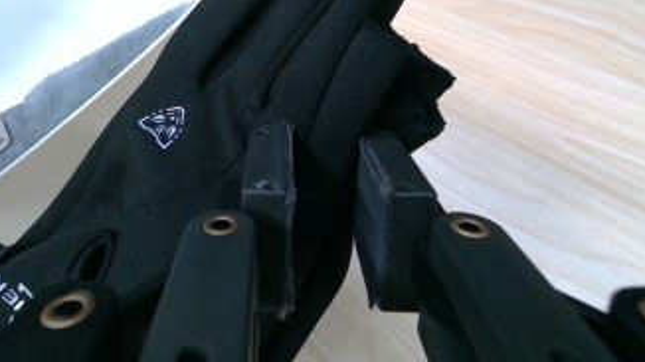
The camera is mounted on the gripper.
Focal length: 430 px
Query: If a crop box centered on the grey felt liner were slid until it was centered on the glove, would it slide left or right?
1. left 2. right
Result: 2
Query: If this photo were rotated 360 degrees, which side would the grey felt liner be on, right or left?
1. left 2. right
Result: 1
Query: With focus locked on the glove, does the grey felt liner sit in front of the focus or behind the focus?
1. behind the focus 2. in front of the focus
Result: 1
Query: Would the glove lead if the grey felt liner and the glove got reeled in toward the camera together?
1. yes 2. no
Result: 1
